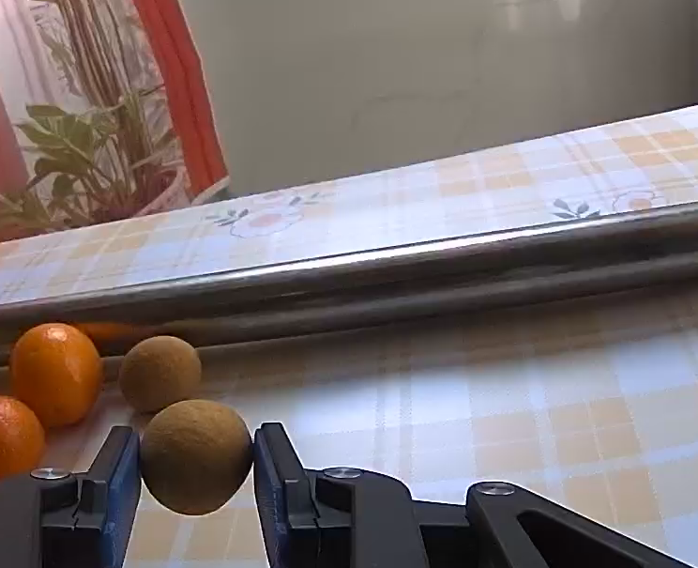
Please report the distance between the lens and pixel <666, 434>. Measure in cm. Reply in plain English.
Pixel <666, 434> sits 18.7 centimetres from the camera.
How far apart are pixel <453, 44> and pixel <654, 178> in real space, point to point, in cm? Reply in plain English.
The estimated distance from pixel <654, 178> to pixel <453, 44> is 102.5 centimetres.
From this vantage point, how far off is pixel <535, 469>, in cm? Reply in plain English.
The depth of pixel <535, 469> is 18.9 centimetres.
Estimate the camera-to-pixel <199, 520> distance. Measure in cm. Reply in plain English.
Relative to the camera, pixel <199, 520> sits at a depth of 19.4 centimetres.
